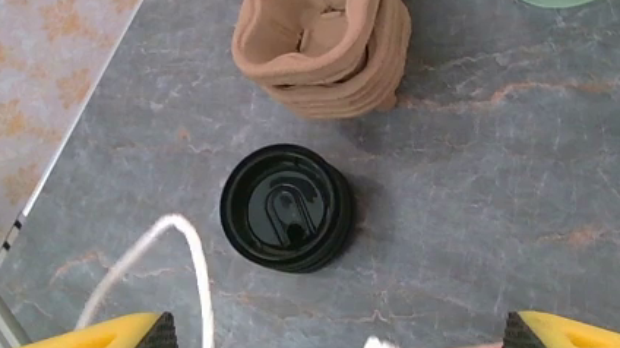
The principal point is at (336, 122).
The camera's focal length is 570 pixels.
What is the position of the lid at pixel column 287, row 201 relative to the gripper's fingertip point, as x, y, z in metres with camera axes x forward, y left, z up?
0.332, 0.037, -0.023

